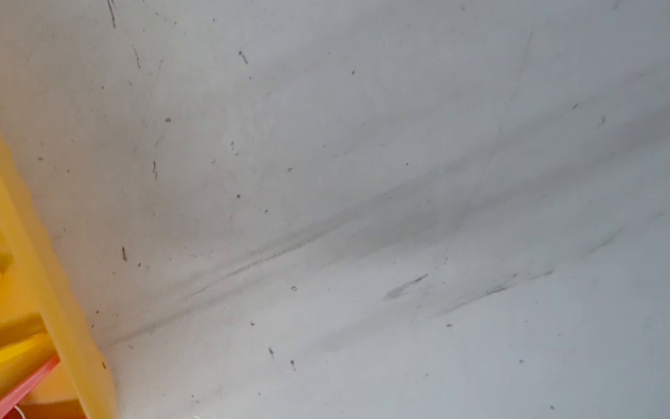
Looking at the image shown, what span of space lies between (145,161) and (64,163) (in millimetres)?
31

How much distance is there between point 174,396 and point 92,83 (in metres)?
0.114

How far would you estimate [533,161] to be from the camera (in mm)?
220

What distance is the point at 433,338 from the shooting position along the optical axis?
0.210 metres

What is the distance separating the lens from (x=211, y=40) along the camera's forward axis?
19.1cm

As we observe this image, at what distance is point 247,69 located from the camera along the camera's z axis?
19.4 centimetres

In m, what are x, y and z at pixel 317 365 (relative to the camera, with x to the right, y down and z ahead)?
(-0.008, 0.055, 0.199)

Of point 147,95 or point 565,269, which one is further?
point 565,269

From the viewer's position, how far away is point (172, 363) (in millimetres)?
185

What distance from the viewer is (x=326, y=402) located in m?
0.199

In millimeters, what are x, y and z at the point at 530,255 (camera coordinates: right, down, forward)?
(68, 17, 219)

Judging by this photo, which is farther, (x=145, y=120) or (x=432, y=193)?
(x=432, y=193)

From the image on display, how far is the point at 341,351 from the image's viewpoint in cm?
20.1

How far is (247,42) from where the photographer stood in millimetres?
195

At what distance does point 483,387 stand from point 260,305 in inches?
3.48

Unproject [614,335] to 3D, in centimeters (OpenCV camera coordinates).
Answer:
(9.8, 4.5, 22.7)

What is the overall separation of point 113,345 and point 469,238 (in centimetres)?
13.8

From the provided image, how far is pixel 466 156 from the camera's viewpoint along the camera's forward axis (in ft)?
0.702

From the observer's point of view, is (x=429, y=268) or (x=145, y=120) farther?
(x=429, y=268)

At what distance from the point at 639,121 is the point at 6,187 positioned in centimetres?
21.9

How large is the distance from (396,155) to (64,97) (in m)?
0.125
